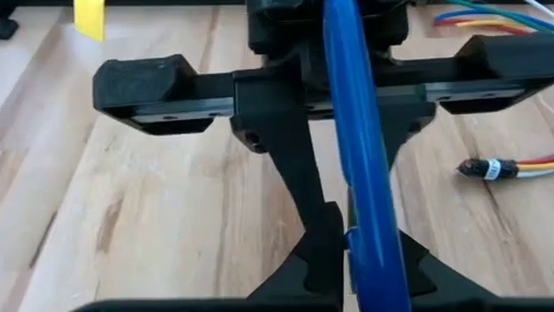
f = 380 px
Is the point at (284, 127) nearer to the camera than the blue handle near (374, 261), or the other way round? The blue handle near (374, 261).
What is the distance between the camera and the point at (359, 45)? 6.9 centimetres.
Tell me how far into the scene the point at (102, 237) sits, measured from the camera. 26.9 centimetres.
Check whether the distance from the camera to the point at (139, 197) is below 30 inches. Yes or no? Yes.
